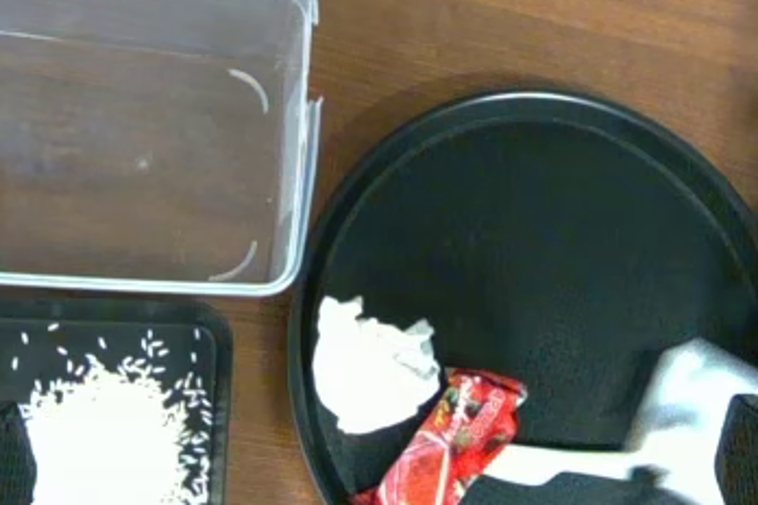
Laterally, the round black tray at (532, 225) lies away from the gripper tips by 0.103 meters right.
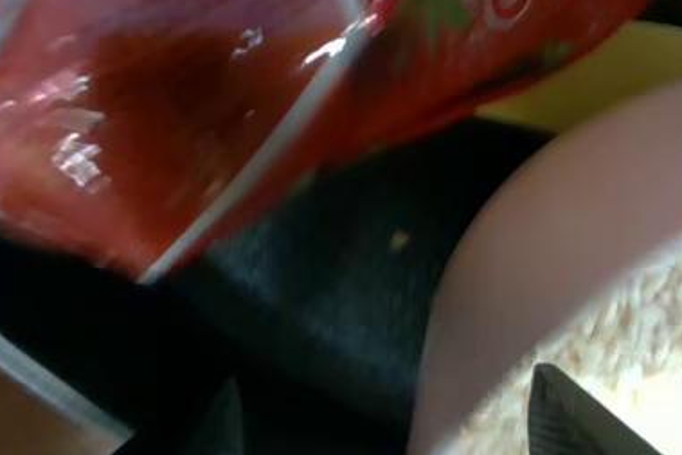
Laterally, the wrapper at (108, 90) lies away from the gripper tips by 0.028 meters left.
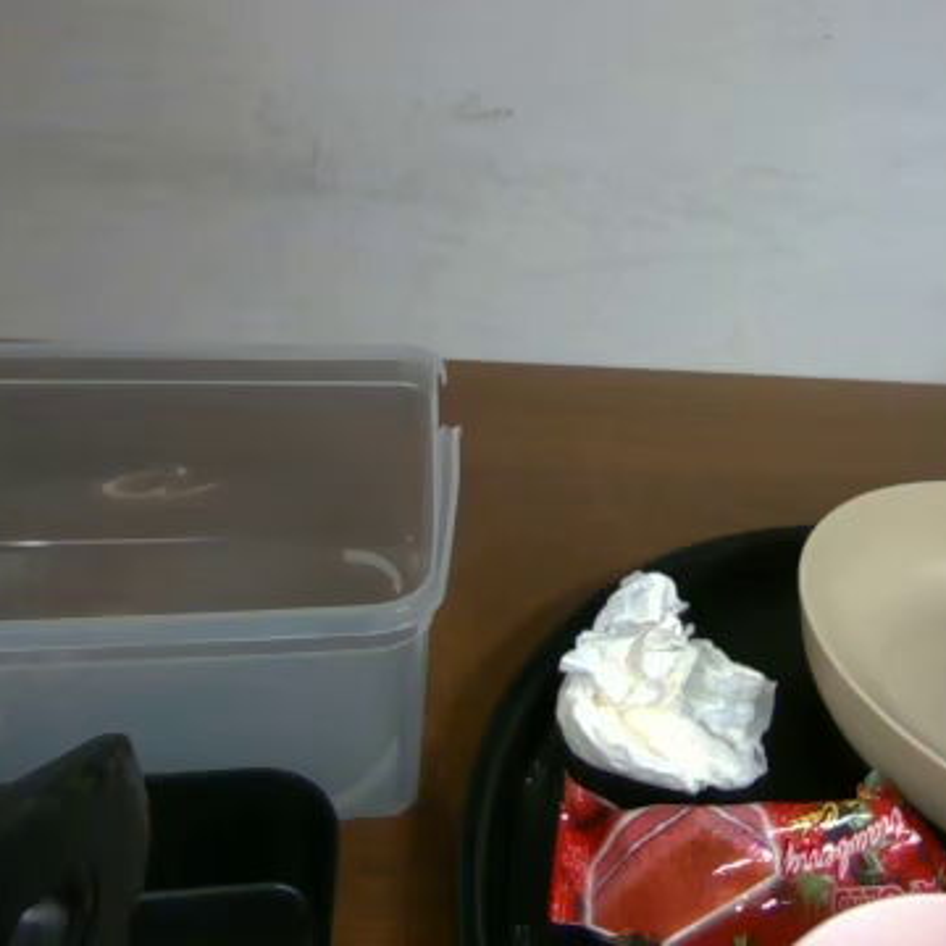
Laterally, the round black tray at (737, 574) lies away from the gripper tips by 0.078 meters right.
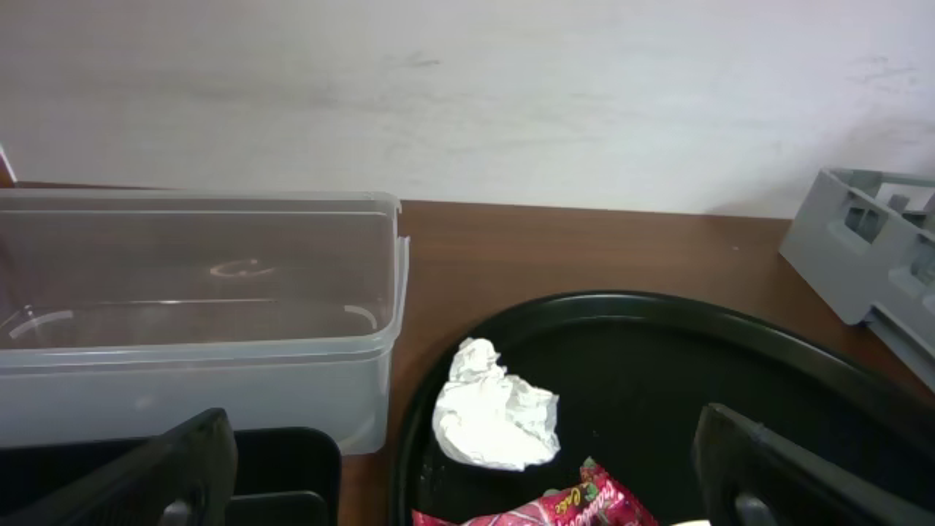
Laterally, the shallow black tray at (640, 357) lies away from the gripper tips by 0.135 meters right.
